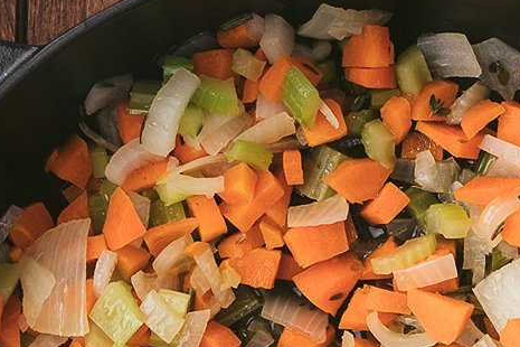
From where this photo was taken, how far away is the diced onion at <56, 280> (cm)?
64.3

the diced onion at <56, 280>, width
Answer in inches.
0.7

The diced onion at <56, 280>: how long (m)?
0.031

